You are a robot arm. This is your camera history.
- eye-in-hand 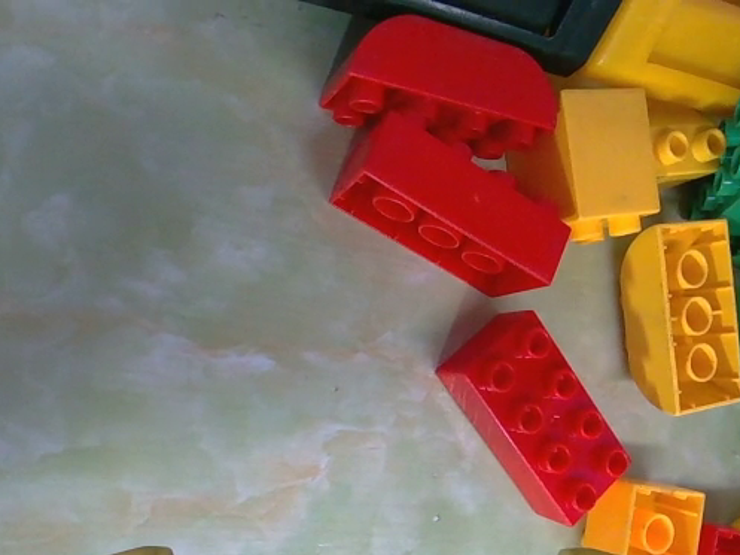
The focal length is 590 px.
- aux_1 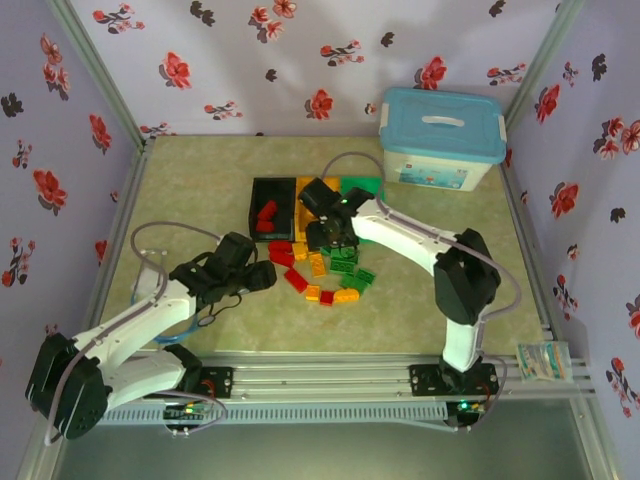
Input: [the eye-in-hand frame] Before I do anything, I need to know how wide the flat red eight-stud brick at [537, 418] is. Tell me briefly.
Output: Best guess: 3.5 cm.
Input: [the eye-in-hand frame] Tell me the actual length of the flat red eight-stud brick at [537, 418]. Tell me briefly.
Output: around 6.4 cm
